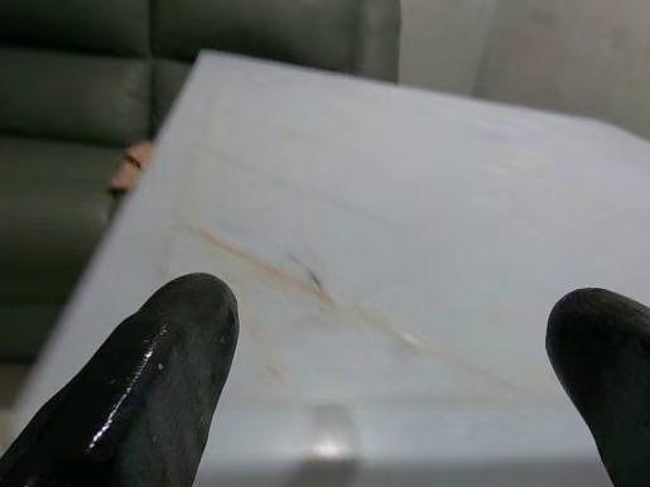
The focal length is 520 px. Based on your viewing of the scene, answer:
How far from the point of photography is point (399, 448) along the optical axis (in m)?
0.200

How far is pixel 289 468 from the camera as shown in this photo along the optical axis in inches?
7.23

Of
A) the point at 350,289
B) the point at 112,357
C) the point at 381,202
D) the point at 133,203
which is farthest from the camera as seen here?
the point at 381,202

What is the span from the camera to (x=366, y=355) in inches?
9.75

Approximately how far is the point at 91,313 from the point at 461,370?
0.177 metres

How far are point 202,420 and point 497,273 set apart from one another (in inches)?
11.55

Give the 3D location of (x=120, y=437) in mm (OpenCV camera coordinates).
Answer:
(-24, 23, 61)

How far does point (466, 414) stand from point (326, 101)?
0.584m

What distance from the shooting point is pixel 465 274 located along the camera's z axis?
0.335 meters

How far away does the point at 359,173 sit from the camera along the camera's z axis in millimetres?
475

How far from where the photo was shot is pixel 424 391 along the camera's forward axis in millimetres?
231

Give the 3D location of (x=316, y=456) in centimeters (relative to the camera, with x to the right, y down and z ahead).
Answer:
(-0.3, 8.0, 19.0)

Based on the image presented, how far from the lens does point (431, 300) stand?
300 millimetres

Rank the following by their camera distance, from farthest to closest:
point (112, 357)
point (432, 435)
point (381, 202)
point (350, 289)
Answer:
point (381, 202)
point (350, 289)
point (432, 435)
point (112, 357)

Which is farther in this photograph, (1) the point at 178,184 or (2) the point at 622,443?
(1) the point at 178,184

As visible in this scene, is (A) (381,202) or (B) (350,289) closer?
(B) (350,289)

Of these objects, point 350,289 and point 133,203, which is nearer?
point 350,289

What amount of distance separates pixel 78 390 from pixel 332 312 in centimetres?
21.4

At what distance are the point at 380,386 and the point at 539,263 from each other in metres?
0.199

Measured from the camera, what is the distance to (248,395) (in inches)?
8.37

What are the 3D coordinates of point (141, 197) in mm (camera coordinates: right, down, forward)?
(-123, -31, 359)

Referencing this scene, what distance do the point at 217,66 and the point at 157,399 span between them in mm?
760

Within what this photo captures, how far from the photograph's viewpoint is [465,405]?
22.7 cm
